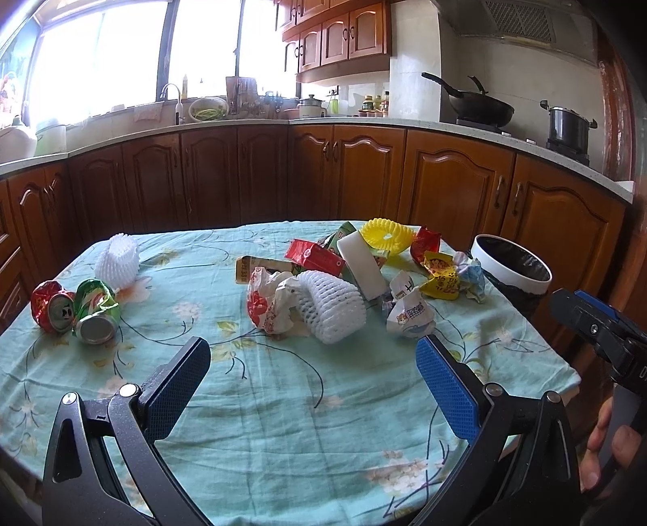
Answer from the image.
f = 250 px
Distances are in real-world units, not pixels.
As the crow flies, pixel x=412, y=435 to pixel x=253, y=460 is 12 centimetres.
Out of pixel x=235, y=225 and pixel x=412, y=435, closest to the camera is pixel x=412, y=435.
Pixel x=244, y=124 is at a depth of 133 centimetres.
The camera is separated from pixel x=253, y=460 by 13 centimetres.
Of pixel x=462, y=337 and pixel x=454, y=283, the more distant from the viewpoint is pixel x=454, y=283.
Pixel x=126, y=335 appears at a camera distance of 22 centimetres.
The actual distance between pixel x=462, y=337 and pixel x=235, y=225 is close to 155 centimetres.
